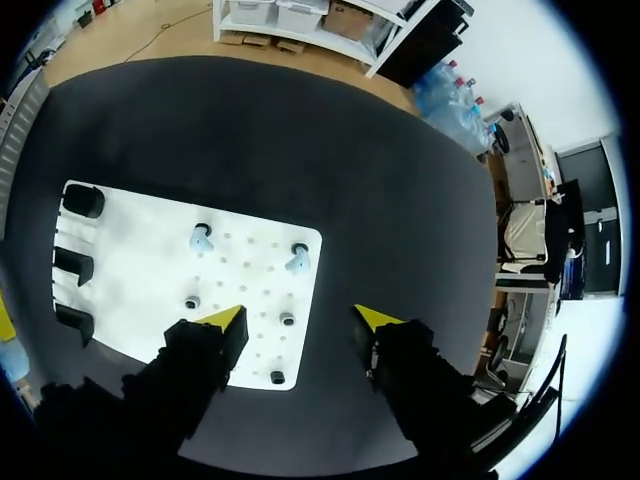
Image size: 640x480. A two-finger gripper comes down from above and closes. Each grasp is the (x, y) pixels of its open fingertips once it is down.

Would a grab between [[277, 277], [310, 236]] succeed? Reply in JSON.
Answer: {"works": true}

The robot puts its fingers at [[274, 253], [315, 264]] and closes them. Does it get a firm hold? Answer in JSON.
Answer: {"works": true}

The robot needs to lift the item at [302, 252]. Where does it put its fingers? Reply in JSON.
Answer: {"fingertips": [[270, 251], [318, 260]]}

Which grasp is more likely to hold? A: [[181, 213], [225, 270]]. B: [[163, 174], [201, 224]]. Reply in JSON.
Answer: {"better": "A", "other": "finger_hits_object"}

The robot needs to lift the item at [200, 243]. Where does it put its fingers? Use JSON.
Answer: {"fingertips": [[199, 264], [214, 212]]}

